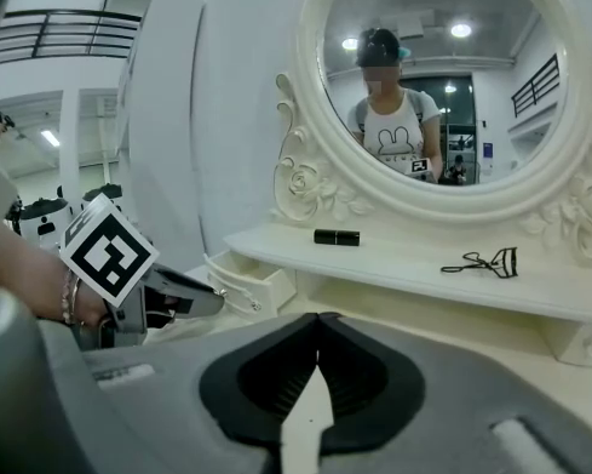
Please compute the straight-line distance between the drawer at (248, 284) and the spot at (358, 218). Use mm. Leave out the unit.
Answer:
207
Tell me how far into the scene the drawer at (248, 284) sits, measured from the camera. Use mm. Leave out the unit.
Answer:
251
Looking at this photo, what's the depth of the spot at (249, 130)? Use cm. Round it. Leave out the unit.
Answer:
45
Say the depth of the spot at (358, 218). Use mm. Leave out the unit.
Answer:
303
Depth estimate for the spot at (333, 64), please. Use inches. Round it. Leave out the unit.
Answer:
10
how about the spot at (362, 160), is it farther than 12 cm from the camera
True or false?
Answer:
true
